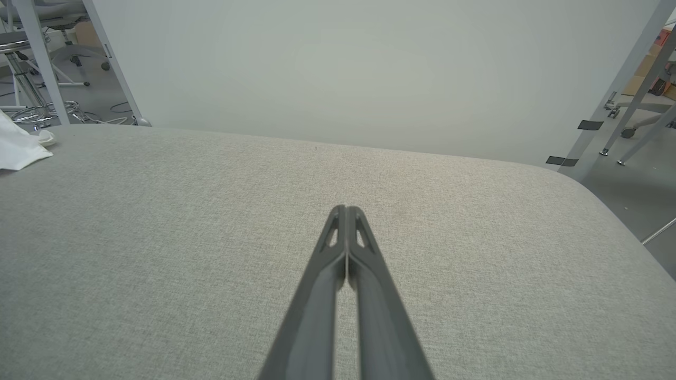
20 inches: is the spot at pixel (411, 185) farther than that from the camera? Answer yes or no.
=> no
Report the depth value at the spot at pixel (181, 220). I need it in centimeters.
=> 28.5
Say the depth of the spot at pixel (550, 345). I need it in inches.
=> 7.9
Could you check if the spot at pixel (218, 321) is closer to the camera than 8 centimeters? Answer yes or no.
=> no
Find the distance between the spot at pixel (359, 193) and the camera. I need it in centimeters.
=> 33.8
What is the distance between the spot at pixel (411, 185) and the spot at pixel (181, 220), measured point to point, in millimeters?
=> 289
